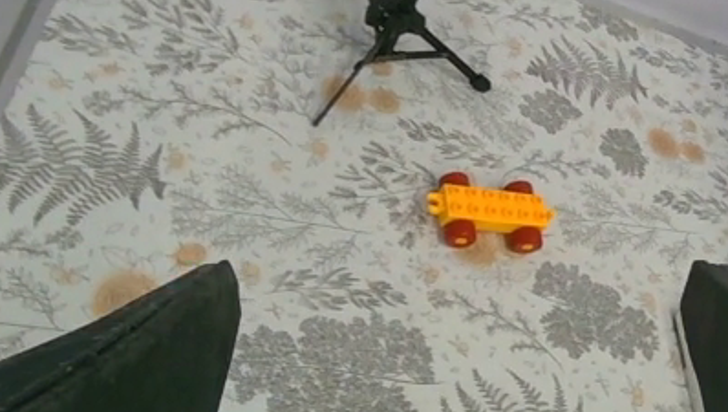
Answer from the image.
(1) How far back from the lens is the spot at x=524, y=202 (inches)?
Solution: approximately 26.8 inches
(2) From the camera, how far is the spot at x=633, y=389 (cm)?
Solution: approximately 65.3 centimeters
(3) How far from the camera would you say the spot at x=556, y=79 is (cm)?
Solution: approximately 81.8 centimeters
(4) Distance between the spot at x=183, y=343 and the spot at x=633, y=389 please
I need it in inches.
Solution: approximately 23.7 inches
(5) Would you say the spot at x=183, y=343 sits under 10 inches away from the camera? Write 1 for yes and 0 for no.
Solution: 1
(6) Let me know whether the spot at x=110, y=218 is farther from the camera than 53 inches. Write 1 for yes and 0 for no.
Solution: 0
